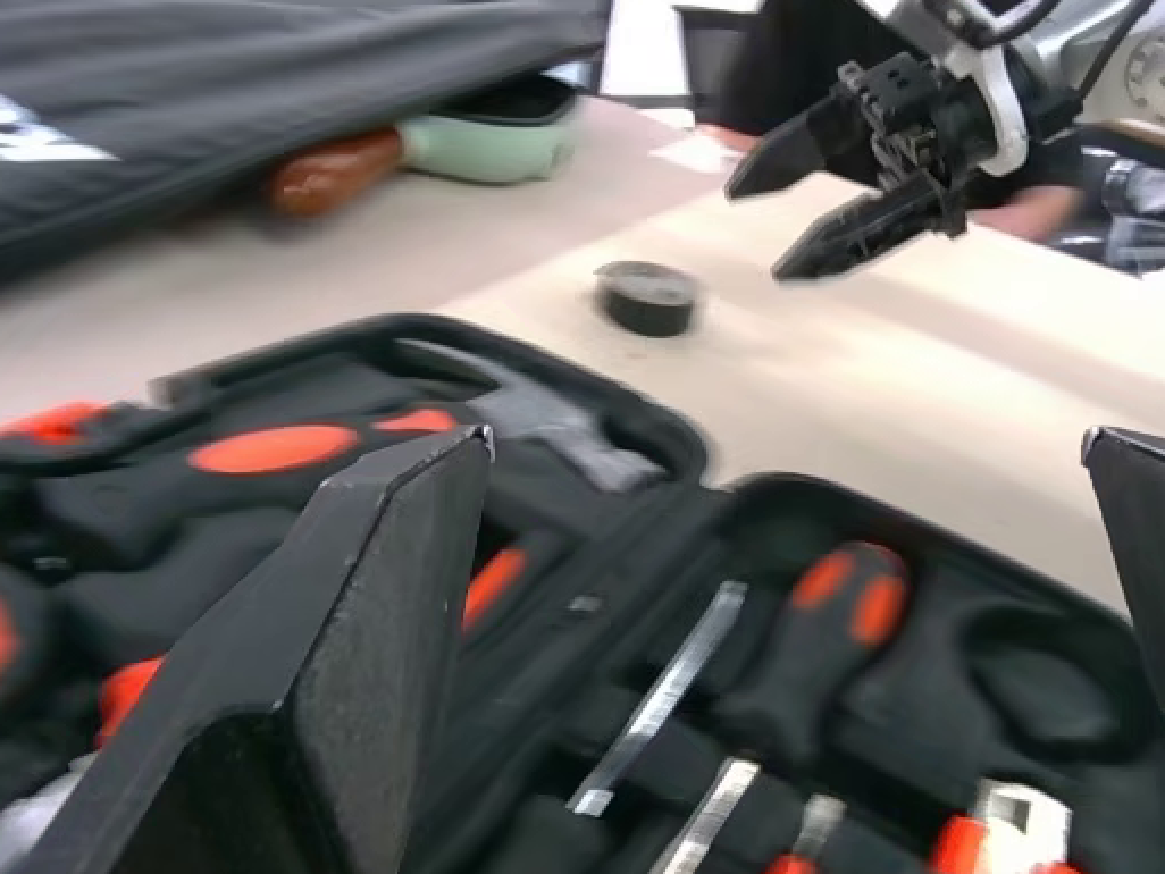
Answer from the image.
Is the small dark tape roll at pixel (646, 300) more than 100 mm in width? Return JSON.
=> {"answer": false}
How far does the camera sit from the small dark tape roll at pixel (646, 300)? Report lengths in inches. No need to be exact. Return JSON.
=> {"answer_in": 17}
